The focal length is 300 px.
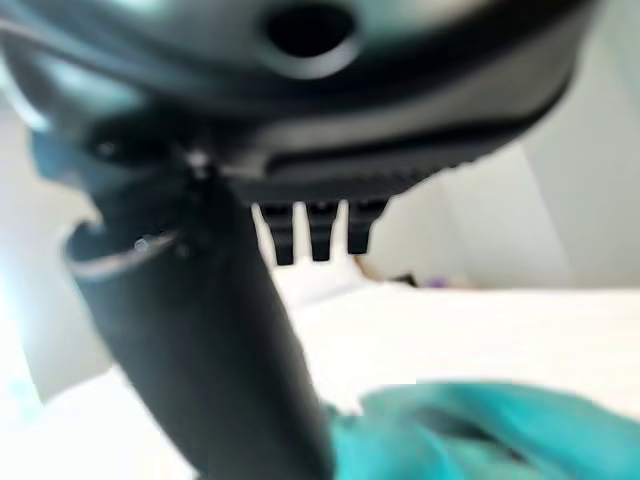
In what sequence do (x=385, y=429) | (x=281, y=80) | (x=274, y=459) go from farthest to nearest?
1. (x=385, y=429)
2. (x=274, y=459)
3. (x=281, y=80)

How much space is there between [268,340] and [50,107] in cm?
5.8

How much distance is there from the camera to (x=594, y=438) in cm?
14.5

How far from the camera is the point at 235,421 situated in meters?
0.068

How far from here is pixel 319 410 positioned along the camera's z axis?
85 mm

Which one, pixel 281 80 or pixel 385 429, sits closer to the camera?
pixel 281 80

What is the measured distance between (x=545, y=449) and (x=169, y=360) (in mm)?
181

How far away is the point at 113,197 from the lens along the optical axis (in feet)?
0.189

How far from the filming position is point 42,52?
0.044 meters

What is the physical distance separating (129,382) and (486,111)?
3.50 inches

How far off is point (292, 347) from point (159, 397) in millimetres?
30

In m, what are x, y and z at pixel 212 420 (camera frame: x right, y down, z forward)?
(-0.024, 0.038, 0.067)

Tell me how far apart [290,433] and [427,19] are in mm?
88

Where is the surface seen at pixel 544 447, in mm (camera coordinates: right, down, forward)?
(111, 97, 147)

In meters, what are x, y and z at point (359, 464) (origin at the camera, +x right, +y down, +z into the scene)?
(0.021, 0.115, 0.162)

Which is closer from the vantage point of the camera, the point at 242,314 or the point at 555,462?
the point at 242,314

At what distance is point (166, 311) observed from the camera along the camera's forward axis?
0.187 feet

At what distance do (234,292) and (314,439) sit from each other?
48 mm

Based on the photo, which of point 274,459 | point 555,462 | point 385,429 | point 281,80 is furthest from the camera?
point 385,429

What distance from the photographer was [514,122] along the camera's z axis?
0.060 metres

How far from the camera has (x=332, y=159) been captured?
6.0 cm

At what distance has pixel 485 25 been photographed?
46 mm

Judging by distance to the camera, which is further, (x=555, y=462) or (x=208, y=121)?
(x=555, y=462)
